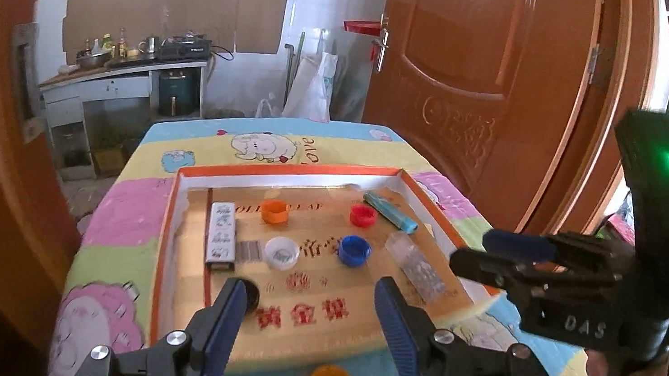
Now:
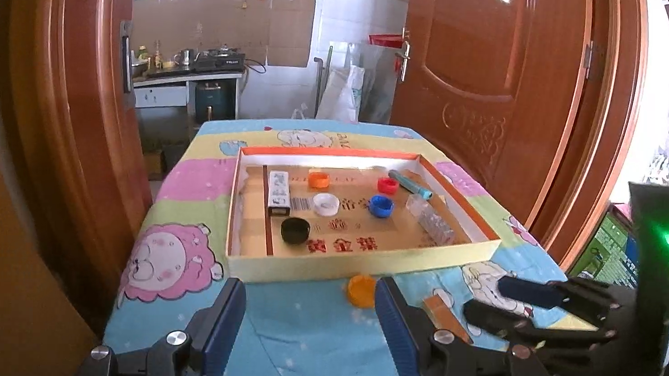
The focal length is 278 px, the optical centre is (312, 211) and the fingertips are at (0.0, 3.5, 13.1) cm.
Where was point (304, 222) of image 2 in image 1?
[251, 284]
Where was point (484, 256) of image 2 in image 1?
[479, 310]
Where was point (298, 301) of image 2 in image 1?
out of view
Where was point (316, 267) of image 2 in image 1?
[268, 351]
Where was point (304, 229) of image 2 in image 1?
[254, 292]
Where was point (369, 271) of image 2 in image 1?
[336, 354]
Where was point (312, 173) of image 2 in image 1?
[267, 201]
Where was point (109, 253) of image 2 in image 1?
[23, 320]
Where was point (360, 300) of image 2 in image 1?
out of view
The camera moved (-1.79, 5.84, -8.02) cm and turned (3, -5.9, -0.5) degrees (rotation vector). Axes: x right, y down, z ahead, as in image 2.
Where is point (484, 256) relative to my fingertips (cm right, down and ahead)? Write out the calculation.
In image 1: (479, 310)
Lens distortion: too large to triangulate
Depth by eye ≈ 27.9 cm
Right of the camera ≈ 20.3 cm
Down from the camera ≈ 5.4 cm
From the fingertips = (right, down, depth) - fingertips = (20.3, 5.4, 27.9) - (0.0, 3.5, 13.1) = (20.3, 1.9, 14.8) cm
Would closing now pinch that exact spot? no
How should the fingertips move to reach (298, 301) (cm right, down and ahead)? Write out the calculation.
In image 1: out of view, so can't triangulate
Depth by eye ≈ 22.3 cm
Right of the camera ≈ -1.1 cm
Down from the camera ≈ 7.5 cm
From the fingertips = (right, down, depth) - fingertips = (-1.1, 7.5, 22.3) - (0.0, 3.5, 13.1) = (-1.1, 4.0, 9.2) cm
Would closing now pinch that exact spot? no
